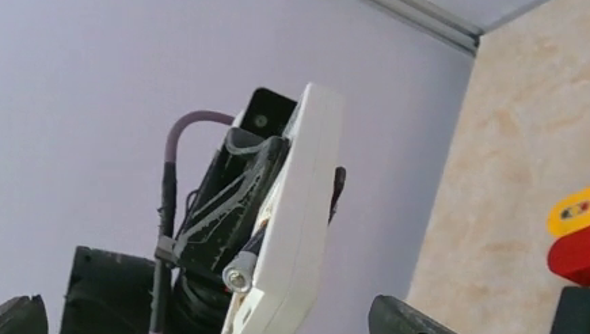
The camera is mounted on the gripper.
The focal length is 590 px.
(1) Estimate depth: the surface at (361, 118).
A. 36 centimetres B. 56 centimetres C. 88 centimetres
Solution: C
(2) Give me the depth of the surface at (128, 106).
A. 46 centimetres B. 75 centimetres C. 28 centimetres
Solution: B
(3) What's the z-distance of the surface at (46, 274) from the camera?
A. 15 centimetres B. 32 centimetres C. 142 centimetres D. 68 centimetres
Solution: D
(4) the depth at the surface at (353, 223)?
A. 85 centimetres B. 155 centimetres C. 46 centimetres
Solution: A
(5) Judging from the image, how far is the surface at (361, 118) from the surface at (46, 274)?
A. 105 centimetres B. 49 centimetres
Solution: B
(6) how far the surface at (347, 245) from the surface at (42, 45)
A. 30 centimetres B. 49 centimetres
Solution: B
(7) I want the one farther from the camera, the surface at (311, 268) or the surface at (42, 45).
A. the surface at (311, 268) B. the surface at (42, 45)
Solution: B
